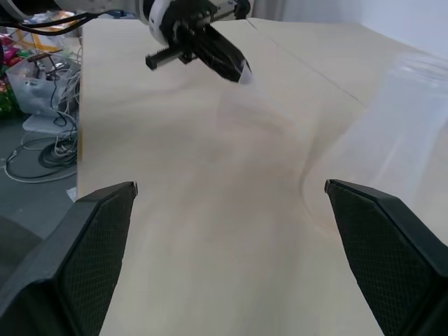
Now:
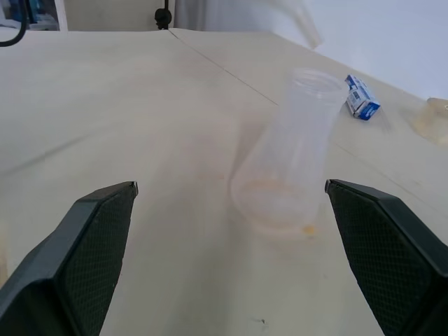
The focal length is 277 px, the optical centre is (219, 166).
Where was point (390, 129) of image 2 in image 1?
out of view
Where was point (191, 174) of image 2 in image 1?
[260, 167]
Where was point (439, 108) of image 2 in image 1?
out of view
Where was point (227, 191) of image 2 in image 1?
[298, 190]
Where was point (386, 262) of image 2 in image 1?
on the gripper
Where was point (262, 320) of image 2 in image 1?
out of view
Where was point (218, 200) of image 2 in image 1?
[287, 198]
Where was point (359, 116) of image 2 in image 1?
out of view
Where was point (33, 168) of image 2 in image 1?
[111, 144]
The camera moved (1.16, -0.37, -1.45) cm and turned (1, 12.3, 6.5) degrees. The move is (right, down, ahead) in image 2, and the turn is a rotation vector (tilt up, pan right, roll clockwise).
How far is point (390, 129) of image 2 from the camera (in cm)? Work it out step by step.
Same point in image 1: out of view, so can't triangulate
Depth ≈ 50.2 cm
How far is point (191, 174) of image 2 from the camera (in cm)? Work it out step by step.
Same point in image 1: (260, 167)
Lens distortion: small
With the camera's turn undone = (260, 167) rotated by (-1, -12.3, -6.5) degrees = (200, 171)
Disparity in x = 200 - 191 = 9 px, too small to triangulate
Depth ≈ 30.9 cm
